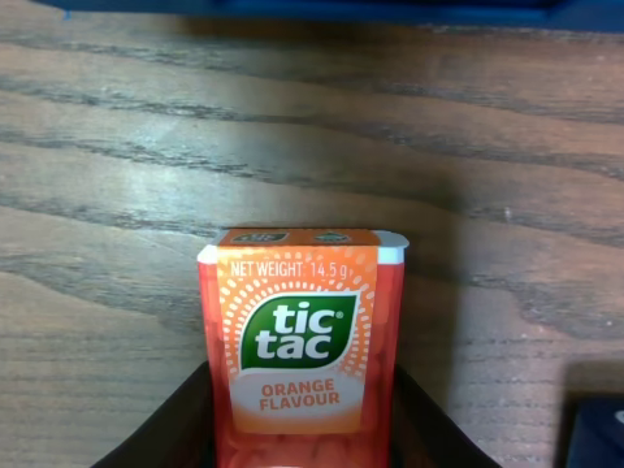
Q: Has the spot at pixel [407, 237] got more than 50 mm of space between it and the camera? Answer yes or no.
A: yes
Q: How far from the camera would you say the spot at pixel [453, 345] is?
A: 9.9 cm
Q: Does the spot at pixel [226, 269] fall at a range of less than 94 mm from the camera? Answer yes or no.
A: yes
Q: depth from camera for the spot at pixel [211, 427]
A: 6.8 cm
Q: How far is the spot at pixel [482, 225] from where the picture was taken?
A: 9.4 cm
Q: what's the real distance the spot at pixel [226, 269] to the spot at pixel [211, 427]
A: 2.6 cm
